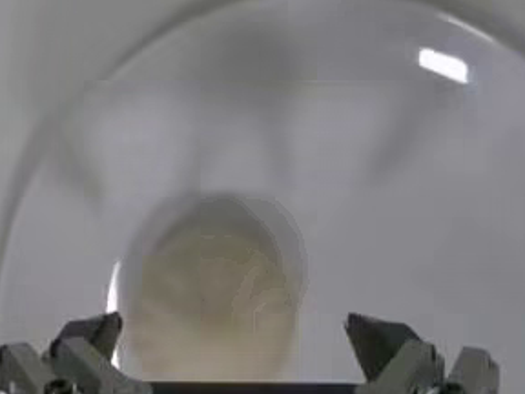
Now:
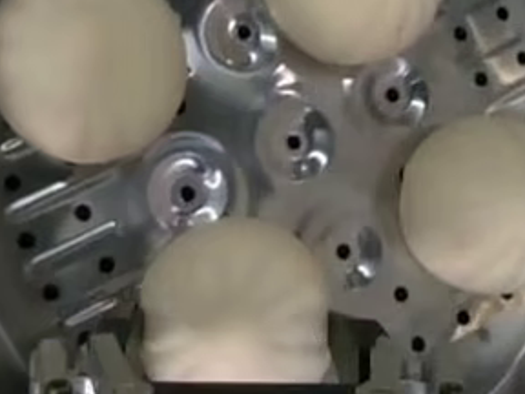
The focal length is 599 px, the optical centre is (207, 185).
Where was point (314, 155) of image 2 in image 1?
out of view
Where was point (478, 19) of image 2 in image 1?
out of view
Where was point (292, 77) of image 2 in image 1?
out of view
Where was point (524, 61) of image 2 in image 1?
out of view
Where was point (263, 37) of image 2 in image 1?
out of view
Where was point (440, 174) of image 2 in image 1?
out of view
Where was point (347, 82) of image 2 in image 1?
out of view
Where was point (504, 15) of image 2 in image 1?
out of view
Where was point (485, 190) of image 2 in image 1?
out of view
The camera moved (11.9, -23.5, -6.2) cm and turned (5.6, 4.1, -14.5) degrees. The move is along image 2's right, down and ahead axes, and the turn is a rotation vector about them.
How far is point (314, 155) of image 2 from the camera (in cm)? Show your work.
Same point in image 1: out of view, so can't triangulate
Depth ≈ 25.1 cm
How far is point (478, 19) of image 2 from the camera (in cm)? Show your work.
Same point in image 1: out of view, so can't triangulate
Depth ≈ 26.8 cm
